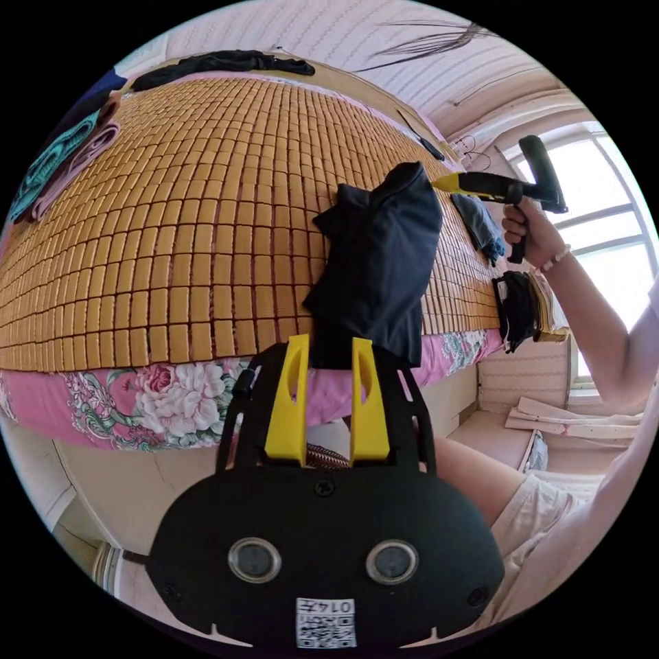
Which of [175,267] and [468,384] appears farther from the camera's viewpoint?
[468,384]

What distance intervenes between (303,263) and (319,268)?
0.030 meters

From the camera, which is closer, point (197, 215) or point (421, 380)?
point (197, 215)

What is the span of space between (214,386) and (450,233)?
85.2cm

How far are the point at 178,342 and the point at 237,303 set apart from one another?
0.098m

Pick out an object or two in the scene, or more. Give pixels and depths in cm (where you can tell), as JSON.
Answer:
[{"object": "bamboo mat", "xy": [171, 241], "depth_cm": 20.5}, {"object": "long black cloth", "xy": [219, 62]}, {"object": "grey-blue garment", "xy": [481, 223], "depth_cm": 68.2}, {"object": "pink floral sheet", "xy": [151, 397]}, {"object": "black long sleeve", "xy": [377, 267]}]

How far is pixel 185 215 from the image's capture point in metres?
0.213

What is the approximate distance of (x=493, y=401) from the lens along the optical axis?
180.8cm

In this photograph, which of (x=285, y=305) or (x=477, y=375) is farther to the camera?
(x=477, y=375)

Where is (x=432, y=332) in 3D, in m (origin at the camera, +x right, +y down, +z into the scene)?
(0.255, -0.008, 0.451)

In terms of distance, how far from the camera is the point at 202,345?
8.73 inches

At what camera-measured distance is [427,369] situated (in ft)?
1.451

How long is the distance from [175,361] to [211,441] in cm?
13.7

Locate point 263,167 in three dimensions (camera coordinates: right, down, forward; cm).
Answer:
(-13.4, -33.1, 28.2)

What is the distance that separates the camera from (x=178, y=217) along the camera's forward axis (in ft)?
0.682

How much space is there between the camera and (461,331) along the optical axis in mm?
540

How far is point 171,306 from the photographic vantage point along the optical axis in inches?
8.06

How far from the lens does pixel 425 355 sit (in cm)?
43.5
